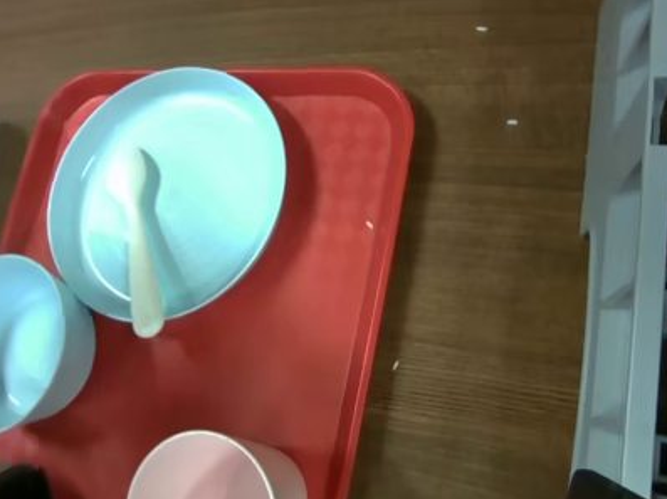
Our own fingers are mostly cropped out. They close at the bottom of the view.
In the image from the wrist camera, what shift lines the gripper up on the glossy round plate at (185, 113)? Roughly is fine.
3 in left and 1 in up.

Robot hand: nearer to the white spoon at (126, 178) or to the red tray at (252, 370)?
The red tray sits closer.

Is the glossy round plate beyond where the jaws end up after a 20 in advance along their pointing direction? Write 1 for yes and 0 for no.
0

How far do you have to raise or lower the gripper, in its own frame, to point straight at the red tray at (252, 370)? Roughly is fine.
Move the gripper 4 in down.

